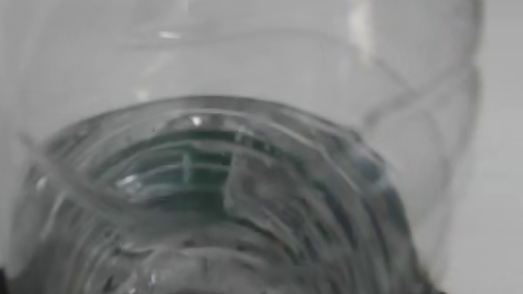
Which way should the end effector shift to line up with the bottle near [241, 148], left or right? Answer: right
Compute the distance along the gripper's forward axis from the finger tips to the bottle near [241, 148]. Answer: roughly 72 millimetres
